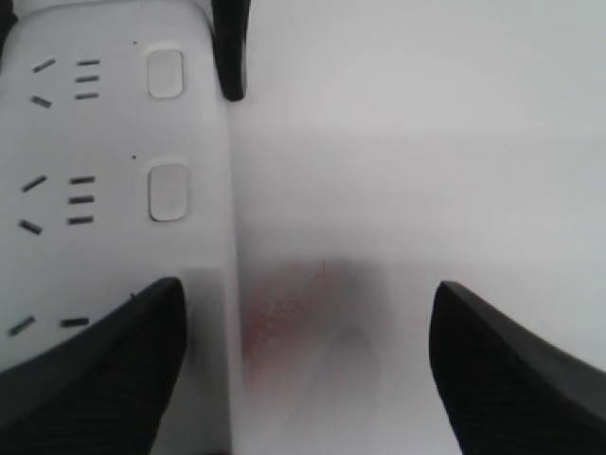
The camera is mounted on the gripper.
lateral and vertical fingertip move to the strip @ (105,142) (cm) ... left: 6.2, up: 4.2
range to the strip @ (105,142) (cm) ... 14.6
